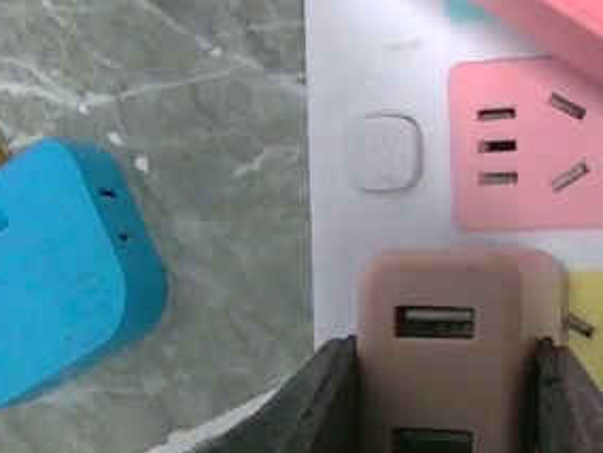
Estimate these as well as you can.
### Which has the larger depth value, point <255, 260> or point <440, 64>?
1. point <440, 64>
2. point <255, 260>
2

### How far is point <81, 26> to point <81, 364>?
1. 27 mm
2. 49 mm
3. 90 mm
3

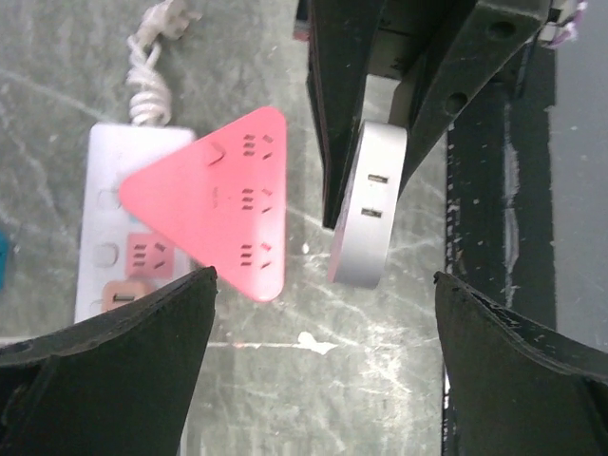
### Which has the larger depth value, point <348, 293> or point <85, 379>?
1. point <85, 379>
2. point <348, 293>
2

### How far is point <348, 293> to point <389, 326>?
1. 28 mm
2. 49 mm
2

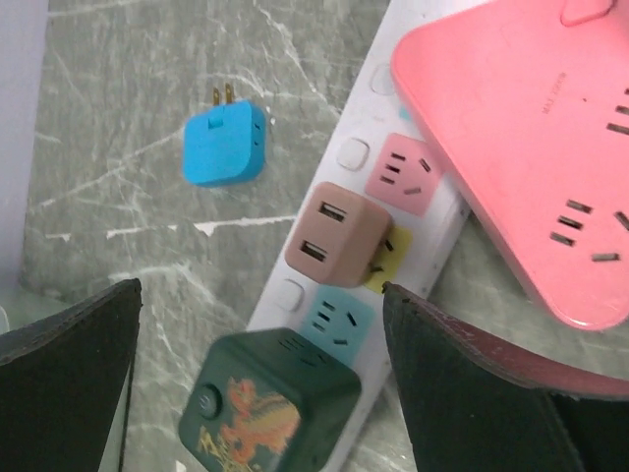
### Which has the larger depth value, point <180, 283> or point <209, 443>?
1. point <180, 283>
2. point <209, 443>
1

### How far is point <80, 49> to point <616, 289>?
1. 510 mm
2. 1073 mm
1

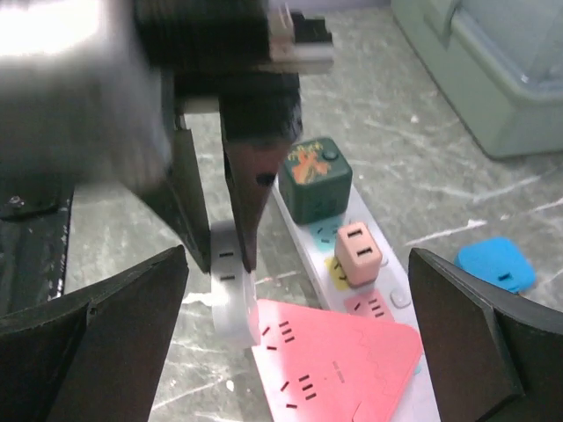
### Which has the larger depth value, point <482, 304> or point <406, 309>?
1. point <406, 309>
2. point <482, 304>
1

### How far is point <482, 304> to point <507, 199>?
1. 603 mm
2. 270 mm
3. 403 mm
3

